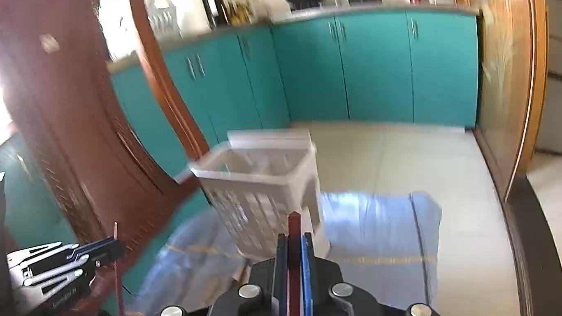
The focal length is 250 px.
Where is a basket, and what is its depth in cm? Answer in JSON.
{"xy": [256, 189], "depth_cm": 22.9}
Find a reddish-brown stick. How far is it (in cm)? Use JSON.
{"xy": [293, 219], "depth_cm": 11.8}
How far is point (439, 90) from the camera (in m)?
1.125
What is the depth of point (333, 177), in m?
1.109
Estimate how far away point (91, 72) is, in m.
0.256
